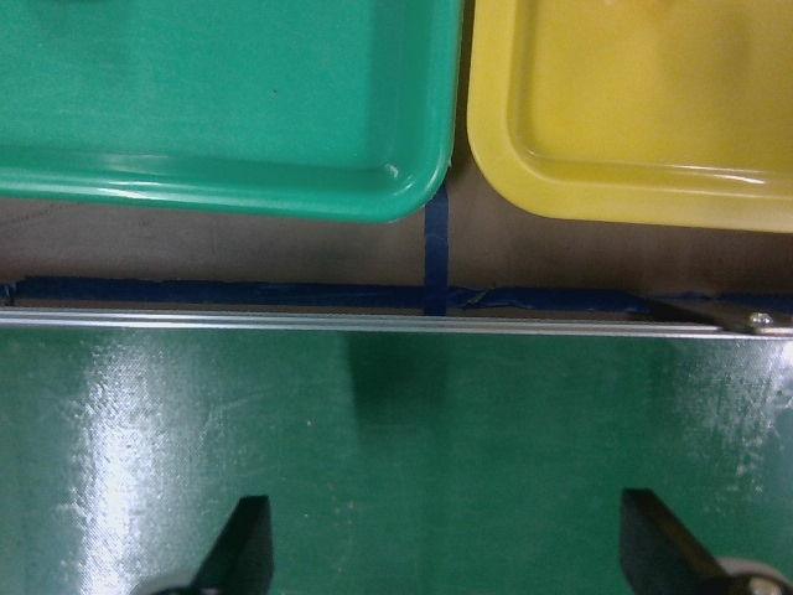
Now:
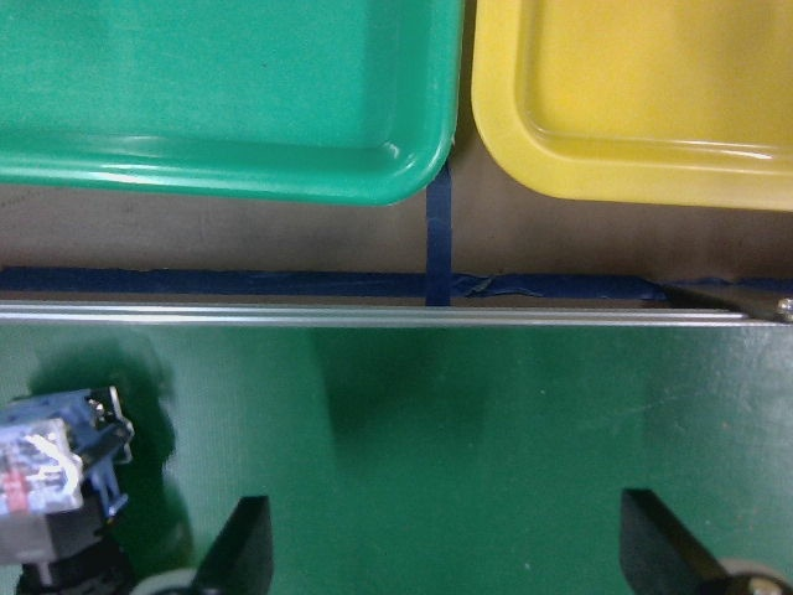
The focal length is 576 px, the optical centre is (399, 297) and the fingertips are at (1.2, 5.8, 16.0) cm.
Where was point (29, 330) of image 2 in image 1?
[55, 335]
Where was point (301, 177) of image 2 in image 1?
[308, 196]
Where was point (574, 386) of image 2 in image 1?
[568, 391]
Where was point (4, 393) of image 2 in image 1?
[29, 394]
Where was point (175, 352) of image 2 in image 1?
[193, 356]
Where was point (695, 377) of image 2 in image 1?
[681, 385]
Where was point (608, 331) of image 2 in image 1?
[600, 341]
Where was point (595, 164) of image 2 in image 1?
[583, 186]
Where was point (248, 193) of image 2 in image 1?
[257, 210]
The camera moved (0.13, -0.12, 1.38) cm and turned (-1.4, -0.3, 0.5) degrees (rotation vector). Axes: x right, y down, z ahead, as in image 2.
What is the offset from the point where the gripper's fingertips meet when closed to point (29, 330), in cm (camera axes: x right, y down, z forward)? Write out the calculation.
In image 1: (55, 335)
Lens distortion: small
With the camera's turn undone = (55, 335) rotated by (1.4, 0.3, -0.5) degrees = (60, 324)
Shift in x = 60 - 29 = 31 px
Pixels from centre = 60 - 399 = -339 px
Depth = (focal length * move right - pixels from centre * move ahead) / shift = (576 * 0.13 - (-339) * 1.38) / 31 = (74.88 - (-467.82)) / 31 = 542.7 / 31 = 17.5 cm
Right of the camera = (x - centre x) * depth / focal length = (29 - 399) * 17.5 / 576 = -11.2 cm
Down from the camera = (y - centre y) * depth / focal length = (330 - 297) * 17.5 / 576 = 1.0 cm
From the fingertips = (right, down, depth) - fingertips = (-11.2, 1.0, 17.5) - (1.2, 5.8, 16.0) = (-12.4, -4.8, 1.5) cm
Between the fingers? no
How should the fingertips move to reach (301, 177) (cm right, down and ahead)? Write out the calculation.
In image 1: (308, 196)
Lens distortion: small
With the camera's turn undone = (308, 196) rotated by (1.4, 0.3, -0.5) degrees = (310, 182)
Shift in x = 310 - 301 = 9 px, too small to triangulate
Estimated depth: about 20.1 cm
Right of the camera = (x - centre x) * depth / focal length = (301 - 399) * 20.1 / 576 = -3.4 cm
Down from the camera = (y - centre y) * depth / focal length = (177 - 297) * 20.1 / 576 = -4.2 cm
From the fingertips = (right, down, depth) - fingertips = (-3.4, -4.2, 20.1) - (1.2, 5.8, 16.0) = (-4.6, -10.0, 4.1) cm
Between the fingers? no
